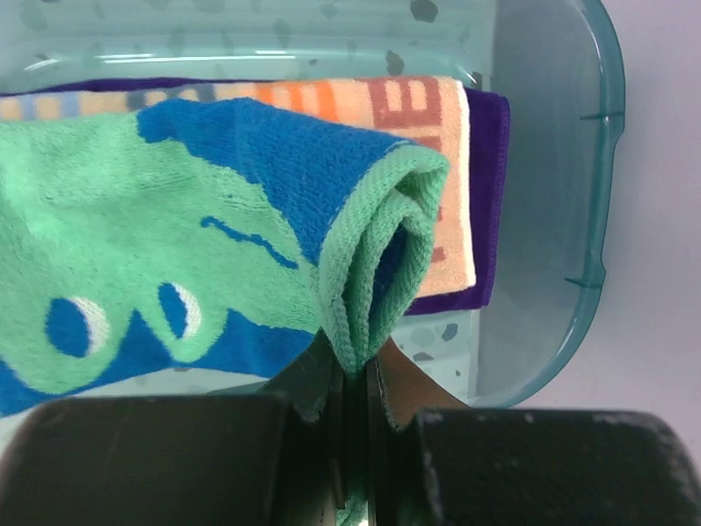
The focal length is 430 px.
Query: I'd like the distance from the camera to the surface at column 548, row 114. (Unit: cm) A rough figure will do. Digits only.
Result: 27
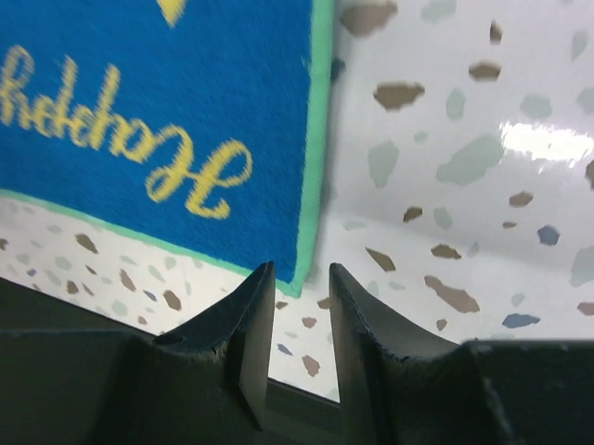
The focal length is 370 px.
Query: I'd like the distance from the camera to the surface at column 317, row 167. (Unit: cm) A rough figure will do. Digits only.
Result: 16
